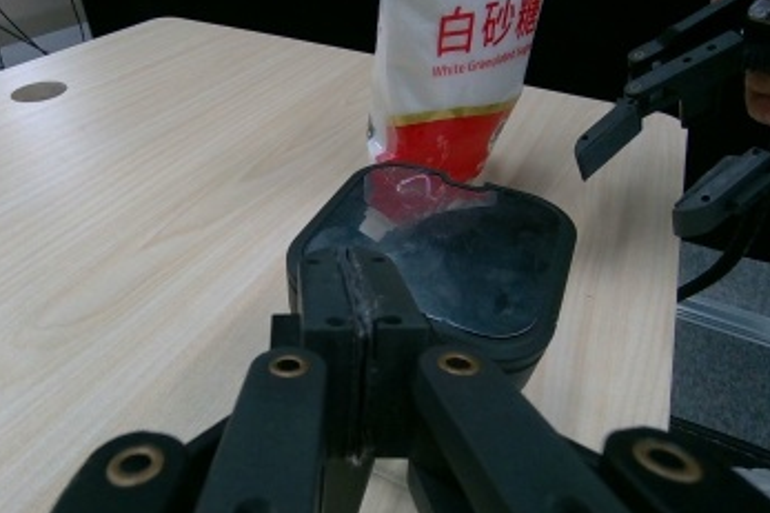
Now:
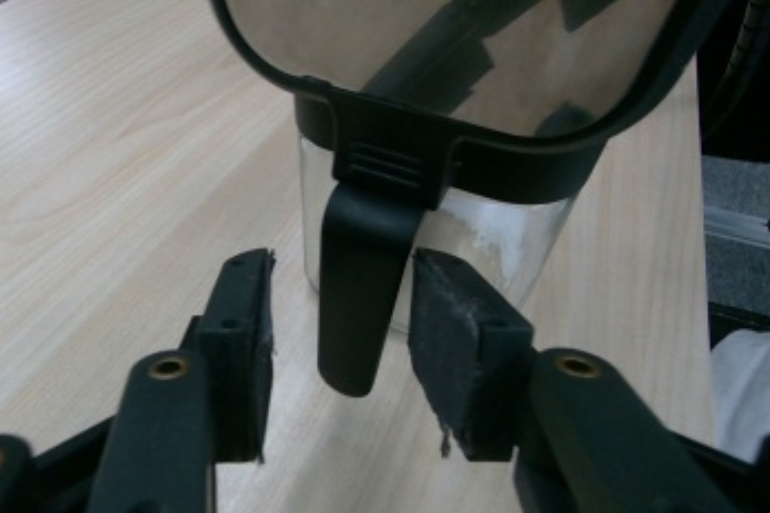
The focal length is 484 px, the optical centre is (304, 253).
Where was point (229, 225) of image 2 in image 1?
[233, 349]
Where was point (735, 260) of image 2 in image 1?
[755, 364]
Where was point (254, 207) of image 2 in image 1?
[257, 332]
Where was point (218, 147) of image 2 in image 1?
[232, 265]
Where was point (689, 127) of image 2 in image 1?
[670, 279]
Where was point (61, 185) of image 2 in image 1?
[88, 292]
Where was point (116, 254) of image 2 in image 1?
[130, 369]
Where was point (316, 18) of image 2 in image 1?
moved
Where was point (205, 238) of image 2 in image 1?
[210, 361]
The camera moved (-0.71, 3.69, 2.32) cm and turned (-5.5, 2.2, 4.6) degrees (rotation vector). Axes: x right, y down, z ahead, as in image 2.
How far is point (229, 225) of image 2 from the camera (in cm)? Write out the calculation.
Same point in image 1: (233, 349)
Lens distortion: small
Without the rotation = (233, 349) rotated by (5.5, -2.2, -4.6) degrees = (221, 308)
Disparity in y = 308 - 225 = 83 px
Pixels from centre = 308 - 253 = 55 px
Depth = (focal length · move down - pixels from centre · move ahead) / disparity = (484 · 3.69 - 55 · 2.32) / 83 = (1785.96 - 127.6) / 83 = 1658.36 / 83 = 20.0 cm
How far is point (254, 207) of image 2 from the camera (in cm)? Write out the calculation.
Same point in image 1: (257, 332)
Lens distortion: small
Without the rotation = (257, 332) rotated by (5.5, -2.2, -4.6) degrees = (243, 289)
Disparity in y = 289 - 207 = 82 px
Pixels from centre = 289 - 253 = 36 px
Depth = (focal length · move down - pixels from centre · move ahead) / disparity = (484 · 3.69 - 36 · 2.32) / 82 = (1785.96 - 83.52) / 82 = 1702.44 / 82 = 20.8 cm
